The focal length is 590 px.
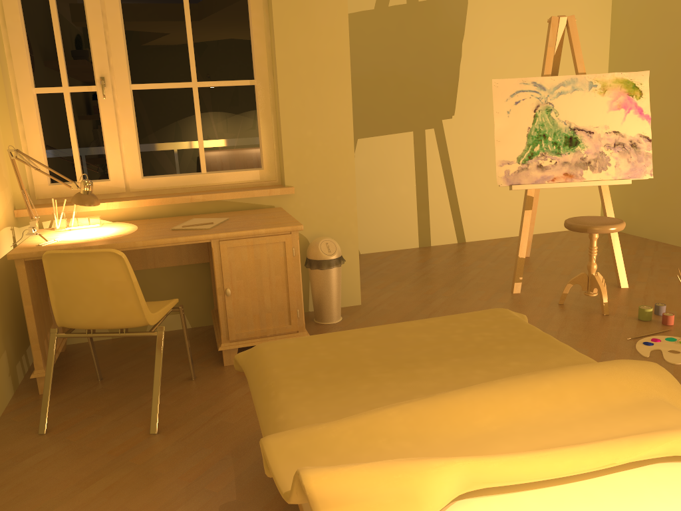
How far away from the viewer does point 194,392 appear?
112 inches

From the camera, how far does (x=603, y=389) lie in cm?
172

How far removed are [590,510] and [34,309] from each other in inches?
101

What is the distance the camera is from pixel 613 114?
3964 millimetres

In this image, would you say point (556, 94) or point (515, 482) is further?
point (556, 94)

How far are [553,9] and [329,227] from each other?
130 inches

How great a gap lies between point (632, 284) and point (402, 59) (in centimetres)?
263

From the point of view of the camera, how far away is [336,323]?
3683 millimetres

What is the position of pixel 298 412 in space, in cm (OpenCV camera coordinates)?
(-12, 46, 173)

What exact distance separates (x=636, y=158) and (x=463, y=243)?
1926mm

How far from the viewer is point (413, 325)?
93.5 inches

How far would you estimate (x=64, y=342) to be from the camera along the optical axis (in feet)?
10.8

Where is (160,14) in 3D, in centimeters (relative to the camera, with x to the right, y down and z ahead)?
(-105, -140, 344)

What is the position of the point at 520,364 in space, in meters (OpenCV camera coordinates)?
(0.60, 0.37, 1.97)

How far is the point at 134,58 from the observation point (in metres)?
3.45

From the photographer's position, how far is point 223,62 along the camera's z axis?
11.8 feet

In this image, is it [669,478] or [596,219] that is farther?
[596,219]

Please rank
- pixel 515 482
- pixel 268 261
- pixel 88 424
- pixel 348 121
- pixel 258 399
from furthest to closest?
pixel 348 121 > pixel 268 261 > pixel 88 424 > pixel 258 399 > pixel 515 482

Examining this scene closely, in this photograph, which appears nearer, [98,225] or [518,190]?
[98,225]

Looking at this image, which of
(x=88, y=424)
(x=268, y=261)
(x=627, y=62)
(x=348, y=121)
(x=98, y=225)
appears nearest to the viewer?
(x=88, y=424)

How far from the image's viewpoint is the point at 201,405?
2.71 metres

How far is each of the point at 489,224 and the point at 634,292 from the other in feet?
6.26

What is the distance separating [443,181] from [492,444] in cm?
418
